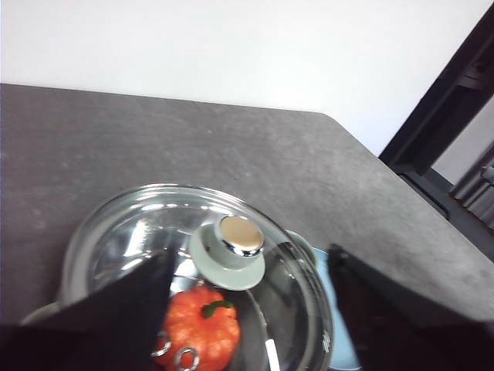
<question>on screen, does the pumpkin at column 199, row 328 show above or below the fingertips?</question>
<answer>The pumpkin at column 199, row 328 appears below the fingertips in the picture.</answer>
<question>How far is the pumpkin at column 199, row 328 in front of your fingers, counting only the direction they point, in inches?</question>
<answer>That'd be 4.2 in.</answer>
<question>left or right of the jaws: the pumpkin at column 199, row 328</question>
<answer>Left!</answer>
